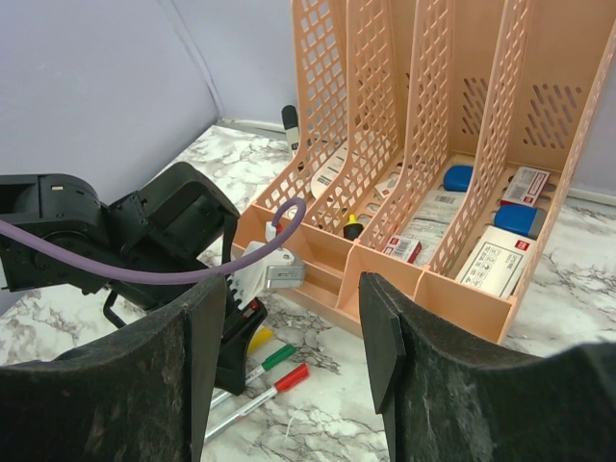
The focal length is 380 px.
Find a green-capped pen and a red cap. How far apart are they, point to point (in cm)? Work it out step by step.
Green-capped pen: pixel (287, 350), depth ≈ 44.1 cm
Red cap: pixel (300, 374), depth ≈ 41.6 cm
Difference in the image plane ≈ 2.5 cm
Depth difference = 44.1 − 41.6 = 2.5 cm
Total distance = √(difference in the image plane² + depth difference²) = √(2.5² + 2.5²) = 3.5 cm
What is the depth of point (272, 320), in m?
0.482
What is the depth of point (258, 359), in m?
0.451
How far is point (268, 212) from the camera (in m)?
0.485
